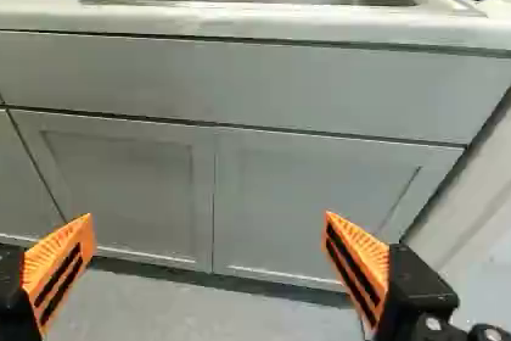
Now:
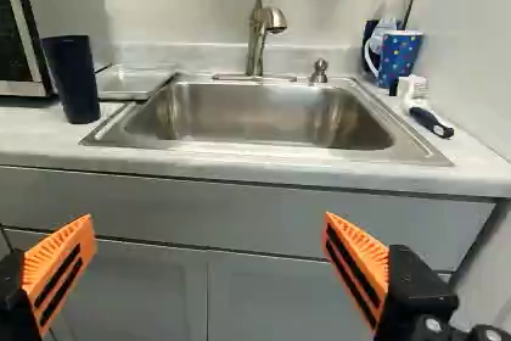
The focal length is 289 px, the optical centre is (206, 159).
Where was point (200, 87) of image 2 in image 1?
out of view
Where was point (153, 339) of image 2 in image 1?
[163, 227]
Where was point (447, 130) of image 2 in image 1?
out of view
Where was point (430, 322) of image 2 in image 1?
on the gripper
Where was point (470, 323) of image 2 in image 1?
[477, 193]
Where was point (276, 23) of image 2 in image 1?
out of view
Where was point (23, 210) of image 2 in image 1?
[27, 86]
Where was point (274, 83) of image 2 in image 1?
out of view
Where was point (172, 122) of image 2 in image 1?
hidden
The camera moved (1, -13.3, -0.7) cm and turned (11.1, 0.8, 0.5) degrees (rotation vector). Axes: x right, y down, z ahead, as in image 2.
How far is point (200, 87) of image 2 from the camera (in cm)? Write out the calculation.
Match in image 1: out of view, so can't triangulate
Depth ≈ 87.2 cm
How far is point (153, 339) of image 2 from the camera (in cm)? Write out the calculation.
Match in image 1: (163, 227)
Lens distortion: small
With the camera's turn undone = (163, 227) rotated by (-11.1, -0.8, -0.5) degrees = (157, 290)
Shift in y = 290 − 339 = -49 px
Pixels from centre = 290 − 159 = 131 px
Depth = (focal length × move down − pixels from centre × move ahead) / shift = (289 × (-13.3) − 131 × (-0.7)) / (-49) = (-3843.7 − (-91.7)) / (-49) = -3752 / (-49) = 76.6 cm
